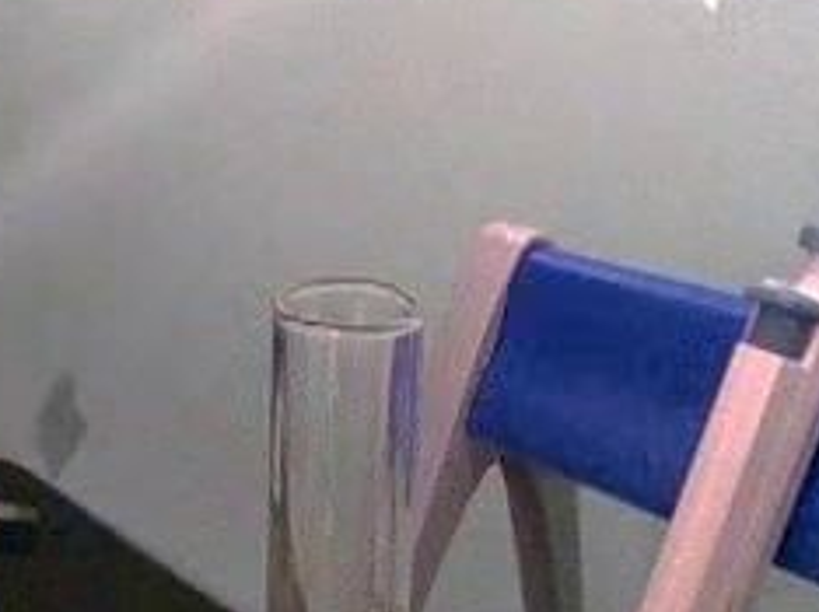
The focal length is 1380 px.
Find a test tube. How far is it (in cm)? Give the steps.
Position in the image: (348, 333)
Edges: (270, 608), (403, 611)
Size in pixels = sqrt((403 - 270)^2 + (611 - 608)^2) = 133 px
True size: about 1.4 cm
Distance from the camera = focal length * true size / size in pixels = 1380 * 1.4 / 133 = 14.5 cm
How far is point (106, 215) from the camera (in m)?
0.895
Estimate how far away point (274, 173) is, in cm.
75.3
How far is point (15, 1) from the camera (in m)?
0.988
